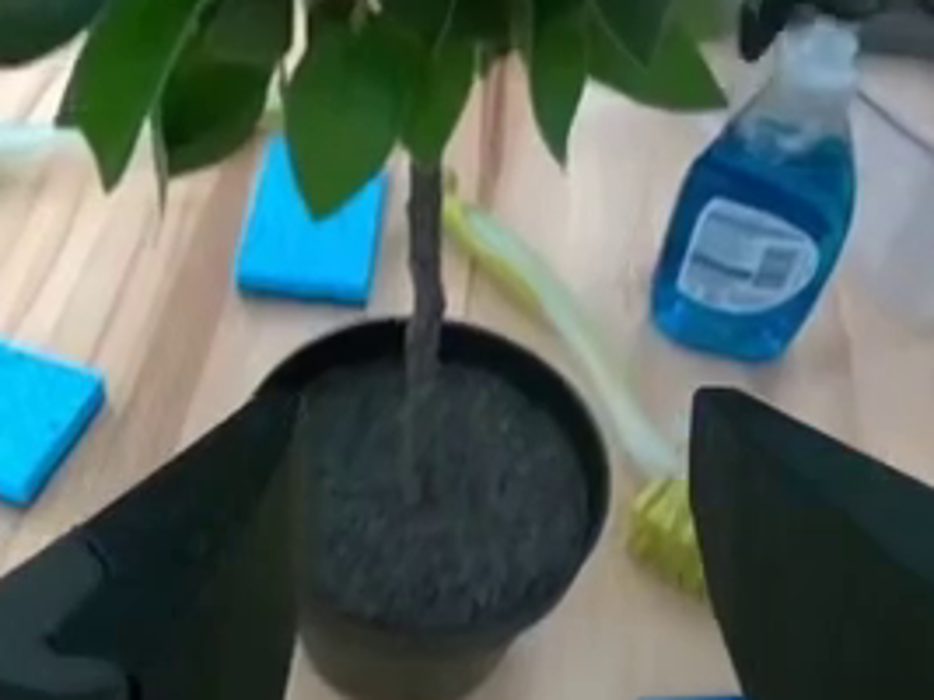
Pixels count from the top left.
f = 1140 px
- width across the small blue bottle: 0.07 m
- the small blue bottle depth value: 0.47 m
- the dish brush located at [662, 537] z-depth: 0.43 m
